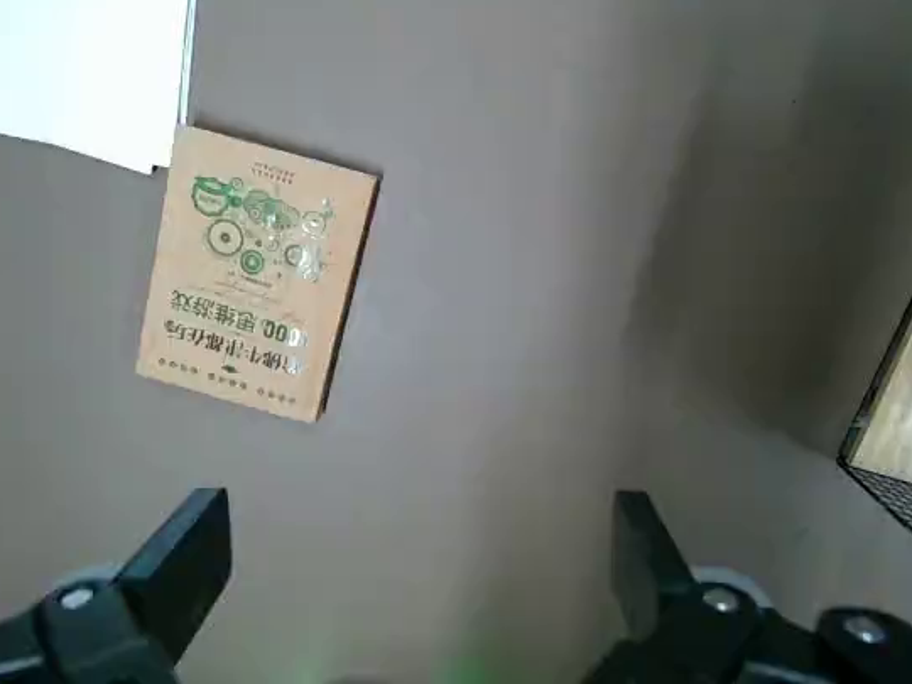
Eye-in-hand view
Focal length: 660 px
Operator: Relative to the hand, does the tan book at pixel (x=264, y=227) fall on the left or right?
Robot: left
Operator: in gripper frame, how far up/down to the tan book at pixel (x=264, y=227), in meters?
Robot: up 0.051 m
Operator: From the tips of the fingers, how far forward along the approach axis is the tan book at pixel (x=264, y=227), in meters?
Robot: around 0.405 m
